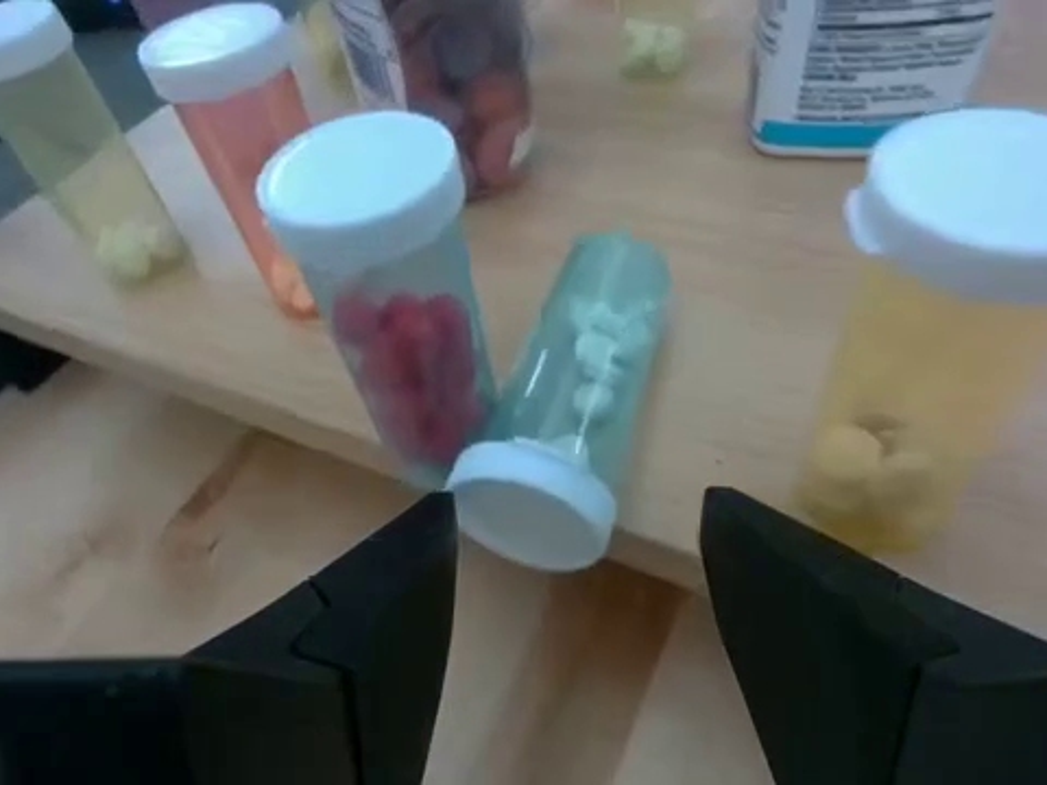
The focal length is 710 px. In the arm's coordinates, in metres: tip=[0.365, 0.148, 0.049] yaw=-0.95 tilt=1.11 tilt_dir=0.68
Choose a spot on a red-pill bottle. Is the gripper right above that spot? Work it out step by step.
Red-pill bottle: at (391, 275)
Where the gripper would land: (578, 522)
Gap right in the image ≈ -0.021 m
Gap up in the image ≈ 0.012 m
Image right, in the arm's axes = (cos(yaw), sin(yaw)) = (cos(-0.95), sin(-0.95)) = (0.582, -0.813)
Image up, in the arm's axes = (-sin(yaw), cos(yaw)) = (0.813, 0.582)
Move = gap right × image right + gap up × image up = -0.021 × (0.582, -0.813) + 0.012 × (0.813, 0.582) = (-0.002, 0.024) m
Goal = tip + move = (0.365, 0.148) + (-0.002, 0.024) = (0.363, 0.172) m
Distance to move = √((-0.002)² + 0.024²) = 0.024 m
Lined up (within 0.02 m)? 0.024 ≥ 0.02, so no
